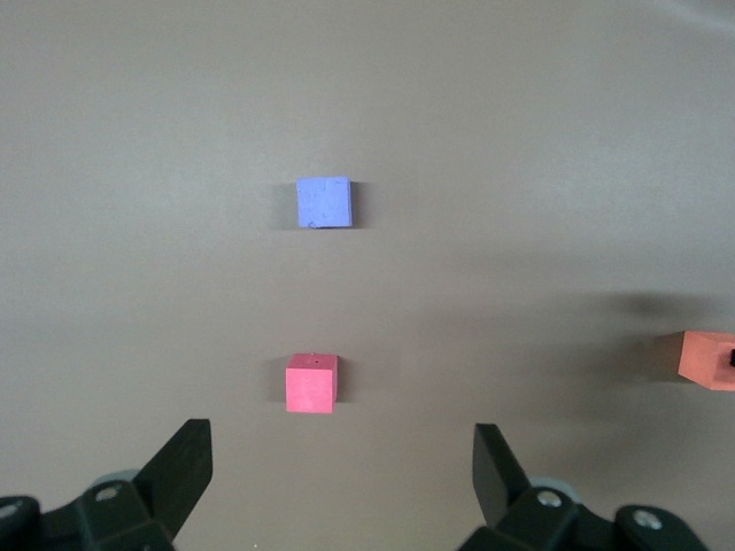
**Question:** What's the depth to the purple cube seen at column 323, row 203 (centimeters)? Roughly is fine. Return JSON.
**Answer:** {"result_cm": 53}

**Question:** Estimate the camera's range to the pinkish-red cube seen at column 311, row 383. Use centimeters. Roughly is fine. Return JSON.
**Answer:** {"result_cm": 57}

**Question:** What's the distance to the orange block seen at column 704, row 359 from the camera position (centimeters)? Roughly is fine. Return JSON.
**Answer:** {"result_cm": 57}

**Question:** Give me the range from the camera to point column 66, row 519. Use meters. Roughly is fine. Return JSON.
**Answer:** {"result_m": 0.10}

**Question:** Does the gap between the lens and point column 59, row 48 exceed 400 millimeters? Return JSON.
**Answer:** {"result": true}

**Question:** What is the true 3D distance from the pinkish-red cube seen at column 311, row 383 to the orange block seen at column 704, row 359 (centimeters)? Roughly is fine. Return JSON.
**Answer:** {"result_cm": 51}

